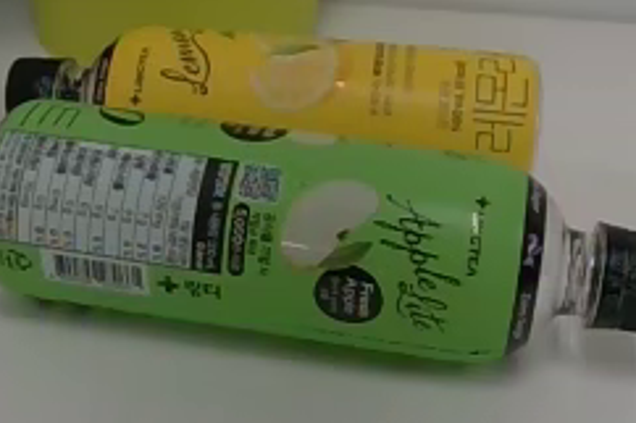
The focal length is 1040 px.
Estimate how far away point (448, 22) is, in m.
0.663
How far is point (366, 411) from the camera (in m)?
0.298
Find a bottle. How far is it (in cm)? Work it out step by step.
Position in the image: (182, 219)
Edges: (310, 337), (341, 140)
Size in pixels = sqrt((341 - 310)**2 + (337 - 140)**2) = 199 px
True size ~ 5.9 cm
Distance = focal length * true size / size in pixels = 1040 * 5.9 / 199 = 30.8 cm
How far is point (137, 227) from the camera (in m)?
0.297
